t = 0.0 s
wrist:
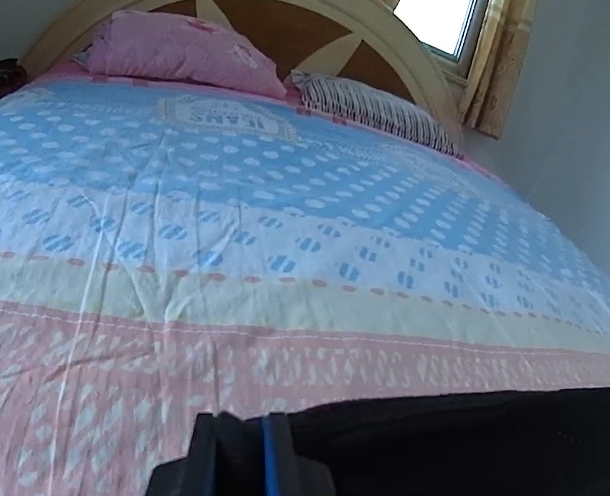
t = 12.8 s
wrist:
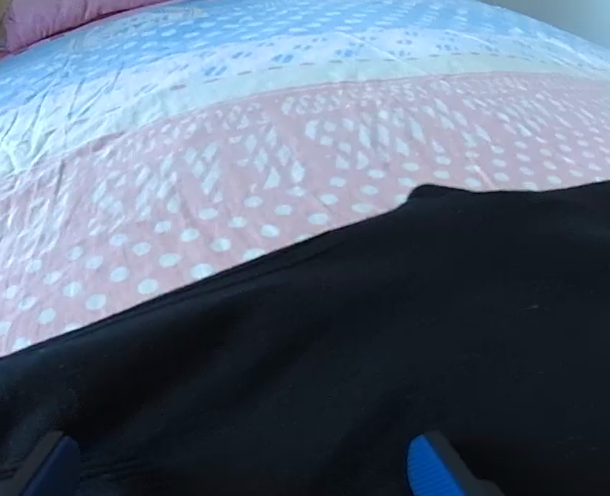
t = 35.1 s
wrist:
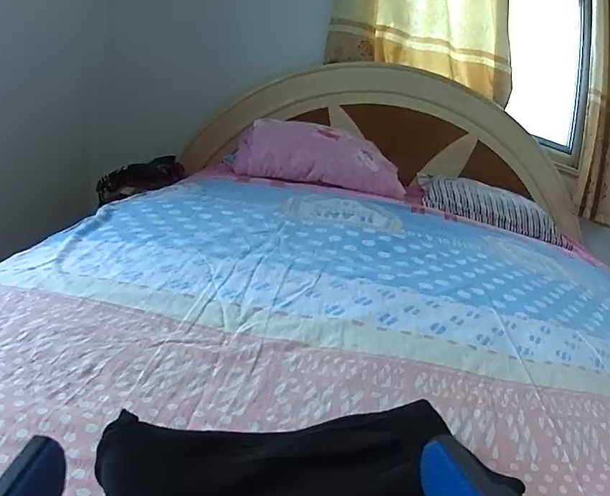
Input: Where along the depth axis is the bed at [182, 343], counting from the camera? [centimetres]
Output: Somewhere near 45.8 cm.
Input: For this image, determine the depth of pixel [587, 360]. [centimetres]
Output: About 58.4 cm from the camera.
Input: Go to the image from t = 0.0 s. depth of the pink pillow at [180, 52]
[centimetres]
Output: Estimated at 118.4 cm.
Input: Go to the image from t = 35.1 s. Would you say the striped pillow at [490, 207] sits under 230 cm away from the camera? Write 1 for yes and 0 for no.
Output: 1
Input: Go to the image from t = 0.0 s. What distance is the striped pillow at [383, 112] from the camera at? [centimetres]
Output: About 155.1 cm.
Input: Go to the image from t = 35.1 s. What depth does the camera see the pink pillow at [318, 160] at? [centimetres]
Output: The pink pillow at [318, 160] sits about 152.7 cm away.
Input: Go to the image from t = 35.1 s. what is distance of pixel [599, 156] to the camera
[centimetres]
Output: The camera is 176.4 cm from pixel [599, 156].
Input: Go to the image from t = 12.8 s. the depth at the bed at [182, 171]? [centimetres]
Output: About 26.9 cm.
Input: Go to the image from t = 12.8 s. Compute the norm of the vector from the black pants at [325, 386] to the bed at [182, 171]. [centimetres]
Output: Approximately 18.7 cm.
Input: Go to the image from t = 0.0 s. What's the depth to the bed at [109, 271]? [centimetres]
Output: 34.9 cm from the camera.
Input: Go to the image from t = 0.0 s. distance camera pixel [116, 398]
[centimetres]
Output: Somewhere near 23.9 cm.
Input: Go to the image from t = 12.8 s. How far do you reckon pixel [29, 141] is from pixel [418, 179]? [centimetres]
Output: About 35.3 cm apart.
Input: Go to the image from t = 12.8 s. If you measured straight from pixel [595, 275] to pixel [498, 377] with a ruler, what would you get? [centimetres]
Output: 7.9 cm or so.
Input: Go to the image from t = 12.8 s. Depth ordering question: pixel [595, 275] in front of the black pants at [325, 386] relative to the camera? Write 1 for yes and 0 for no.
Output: 0
